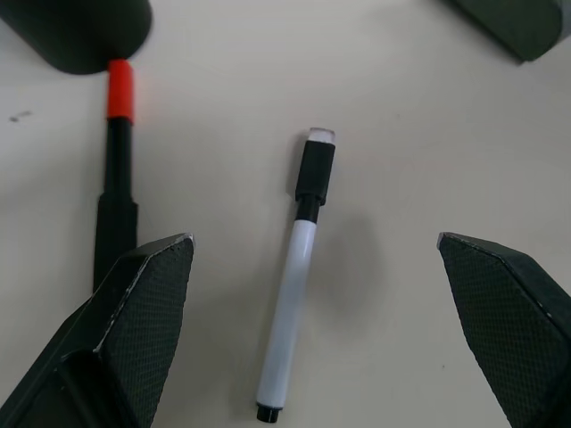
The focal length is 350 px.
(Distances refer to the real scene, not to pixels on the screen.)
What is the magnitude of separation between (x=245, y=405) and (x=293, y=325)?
32 millimetres

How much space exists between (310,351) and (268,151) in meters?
0.083

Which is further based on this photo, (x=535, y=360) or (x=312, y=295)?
(x=312, y=295)

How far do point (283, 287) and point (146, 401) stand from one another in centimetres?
7.0

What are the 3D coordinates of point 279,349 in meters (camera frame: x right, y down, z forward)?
(-0.003, 0.047, 0.124)

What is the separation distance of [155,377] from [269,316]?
6.2cm

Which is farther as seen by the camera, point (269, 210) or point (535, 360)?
point (269, 210)

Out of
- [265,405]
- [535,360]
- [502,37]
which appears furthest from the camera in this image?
[502,37]

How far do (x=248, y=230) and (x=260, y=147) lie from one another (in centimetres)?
3.8

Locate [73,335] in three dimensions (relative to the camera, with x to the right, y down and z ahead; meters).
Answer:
(-0.035, 0.020, 0.058)

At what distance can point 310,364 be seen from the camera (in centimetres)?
12.4

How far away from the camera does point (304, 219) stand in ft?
0.444

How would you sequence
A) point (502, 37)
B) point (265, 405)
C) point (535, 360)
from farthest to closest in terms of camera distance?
1. point (502, 37)
2. point (265, 405)
3. point (535, 360)

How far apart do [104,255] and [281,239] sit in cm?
6.6

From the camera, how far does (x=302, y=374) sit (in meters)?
0.123

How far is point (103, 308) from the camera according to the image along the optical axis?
0.061 metres

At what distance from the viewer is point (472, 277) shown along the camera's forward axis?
0.276 feet

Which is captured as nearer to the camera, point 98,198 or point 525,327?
point 525,327

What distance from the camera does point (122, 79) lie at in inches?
6.32

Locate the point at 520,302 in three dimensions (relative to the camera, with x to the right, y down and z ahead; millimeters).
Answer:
(44, 17, 66)

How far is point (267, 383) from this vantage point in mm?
119

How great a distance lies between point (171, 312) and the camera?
3.27 inches

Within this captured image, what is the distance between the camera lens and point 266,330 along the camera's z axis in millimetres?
128
